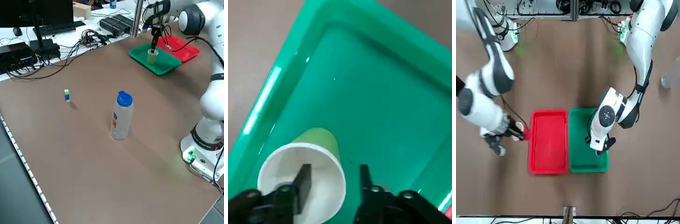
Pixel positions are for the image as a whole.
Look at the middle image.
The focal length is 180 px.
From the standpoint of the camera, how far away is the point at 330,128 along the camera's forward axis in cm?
23.5

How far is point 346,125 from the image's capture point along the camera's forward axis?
234 millimetres

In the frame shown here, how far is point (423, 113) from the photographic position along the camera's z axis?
0.751 feet

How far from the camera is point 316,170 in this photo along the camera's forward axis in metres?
0.170

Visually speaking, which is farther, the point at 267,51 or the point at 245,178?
the point at 245,178

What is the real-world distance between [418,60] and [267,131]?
0.654 ft

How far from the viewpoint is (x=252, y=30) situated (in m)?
0.218

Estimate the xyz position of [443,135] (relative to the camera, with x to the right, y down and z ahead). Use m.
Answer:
(0.137, 0.031, 0.233)

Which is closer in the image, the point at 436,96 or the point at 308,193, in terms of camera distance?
the point at 308,193

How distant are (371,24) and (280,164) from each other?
0.166 metres

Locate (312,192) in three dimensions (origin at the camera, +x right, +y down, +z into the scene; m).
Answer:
(-0.025, 0.074, 0.166)

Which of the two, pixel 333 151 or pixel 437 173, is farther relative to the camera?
pixel 437 173

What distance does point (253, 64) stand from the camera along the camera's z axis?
0.226 metres

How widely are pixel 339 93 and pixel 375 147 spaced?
0.085 meters

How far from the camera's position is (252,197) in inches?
3.97

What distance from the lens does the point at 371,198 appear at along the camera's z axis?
9.6cm

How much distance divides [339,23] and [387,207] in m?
0.193

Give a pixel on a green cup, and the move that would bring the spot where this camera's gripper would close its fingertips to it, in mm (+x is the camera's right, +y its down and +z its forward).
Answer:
[325, 187], offset (-10, 16, 11)
